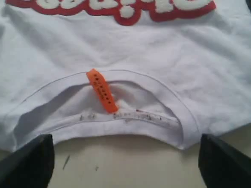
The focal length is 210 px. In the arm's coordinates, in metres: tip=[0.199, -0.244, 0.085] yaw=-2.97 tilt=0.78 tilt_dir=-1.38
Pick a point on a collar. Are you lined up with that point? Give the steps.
Collar: pixel (117, 117)
Spot straight below the gripper: (128, 165)
Error right in the picture ≈ -0.012 m
Error up in the picture ≈ 0.049 m
Picture right, in the arm's axes = (cos(yaw), sin(yaw)) = (cos(-2.97), sin(-2.97)) = (-0.985, -0.171)
Picture up, in the arm's axes = (-sin(yaw), cos(yaw)) = (0.171, -0.985)
Move = error right * picture right + error up * picture up = -0.012 * (-0.985, -0.171) + 0.049 * (0.171, -0.985) = (0.020, -0.046) m
Target = tip + move = (0.199, -0.244) + (0.020, -0.046) = (0.219, -0.290) m
Distance to move = sqrt(0.020^2 + (-0.046)^2) = 0.050 m
Lined up (within 0.02 m)? 0.050 >= 0.02, so no
